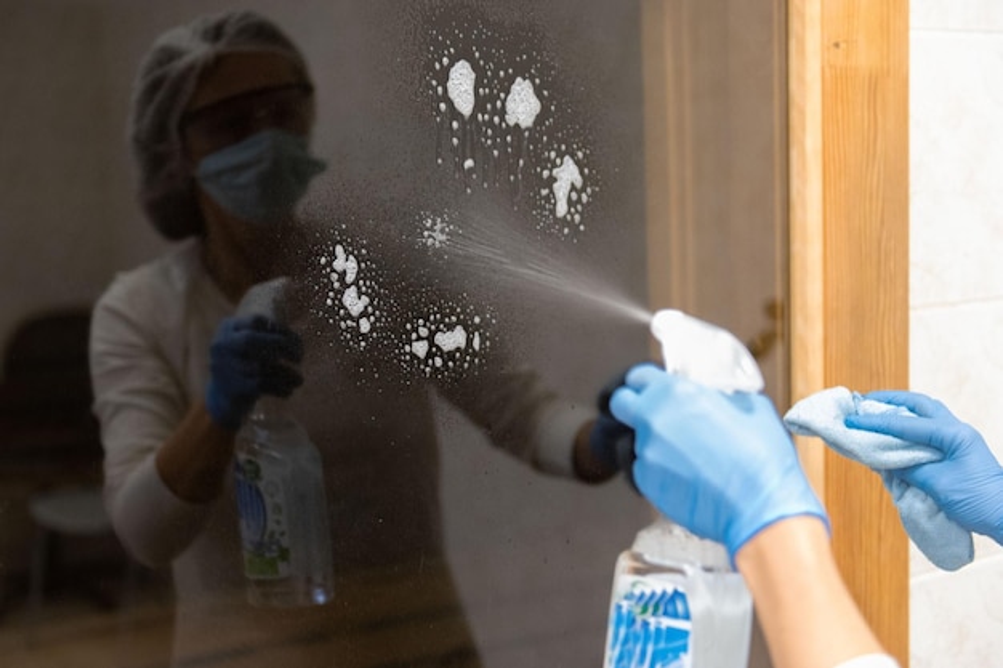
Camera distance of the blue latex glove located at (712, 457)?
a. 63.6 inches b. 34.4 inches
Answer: b.
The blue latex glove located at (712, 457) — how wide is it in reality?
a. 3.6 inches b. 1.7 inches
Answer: a.
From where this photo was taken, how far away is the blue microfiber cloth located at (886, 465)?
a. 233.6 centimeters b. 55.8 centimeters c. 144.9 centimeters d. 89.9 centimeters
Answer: d.
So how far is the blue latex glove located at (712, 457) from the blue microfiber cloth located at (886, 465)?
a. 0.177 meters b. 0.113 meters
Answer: b.
